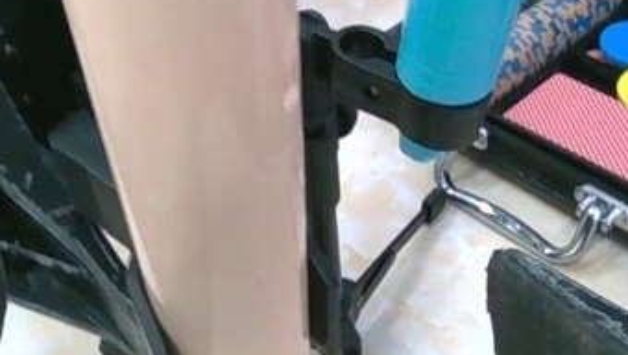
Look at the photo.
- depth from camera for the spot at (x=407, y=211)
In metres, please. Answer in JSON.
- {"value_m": 0.487}
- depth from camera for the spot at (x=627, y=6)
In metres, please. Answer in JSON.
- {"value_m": 0.576}
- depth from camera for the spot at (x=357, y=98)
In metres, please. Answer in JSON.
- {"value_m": 0.273}
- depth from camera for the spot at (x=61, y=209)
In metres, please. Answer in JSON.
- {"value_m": 0.213}
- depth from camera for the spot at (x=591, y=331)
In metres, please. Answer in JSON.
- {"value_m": 0.106}
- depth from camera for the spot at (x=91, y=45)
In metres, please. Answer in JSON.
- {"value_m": 0.112}
